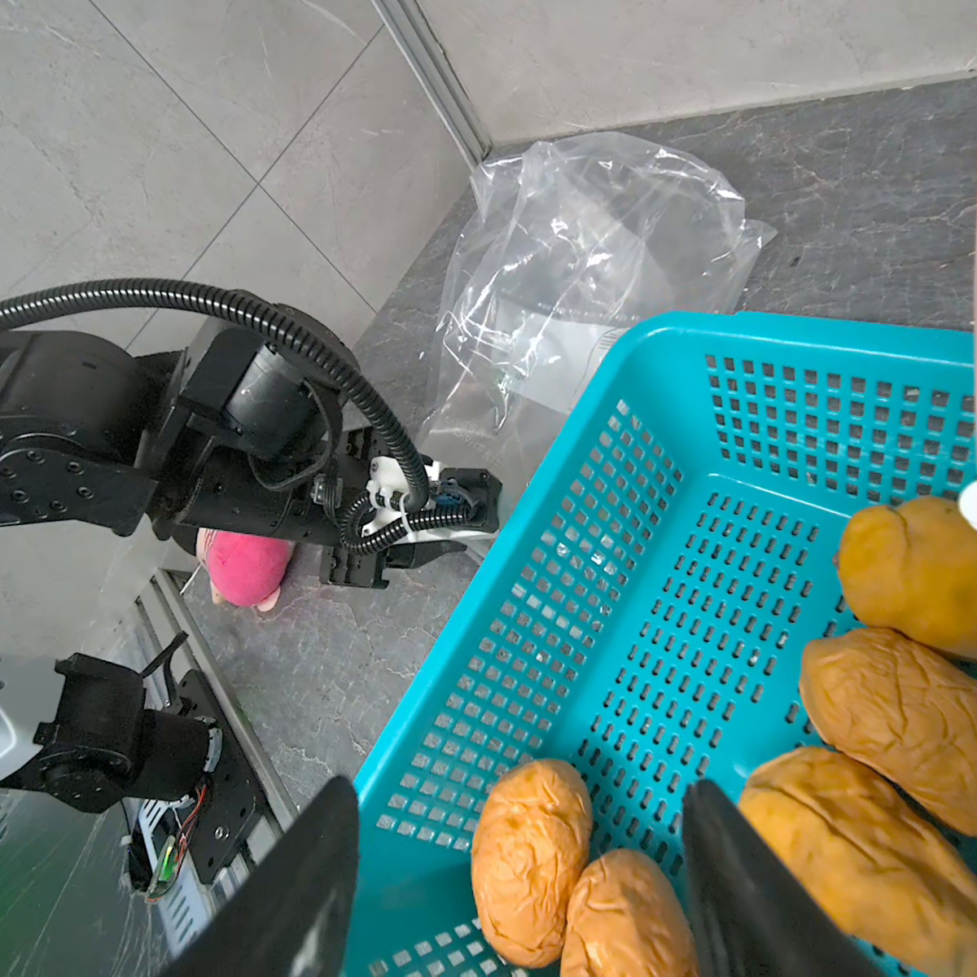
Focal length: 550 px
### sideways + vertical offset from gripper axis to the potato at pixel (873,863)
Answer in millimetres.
Right: 122 millimetres, down: 110 millimetres.

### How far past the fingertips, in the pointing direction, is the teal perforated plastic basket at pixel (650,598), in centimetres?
21.9 centimetres.

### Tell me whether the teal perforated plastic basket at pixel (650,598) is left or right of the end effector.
Right.

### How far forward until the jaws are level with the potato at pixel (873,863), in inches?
2.3 inches.

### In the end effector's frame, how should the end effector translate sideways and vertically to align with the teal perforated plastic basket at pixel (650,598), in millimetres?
Right: 75 millimetres, down: 124 millimetres.

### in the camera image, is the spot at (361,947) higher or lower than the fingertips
Lower.

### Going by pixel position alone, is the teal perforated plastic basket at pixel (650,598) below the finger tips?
No.

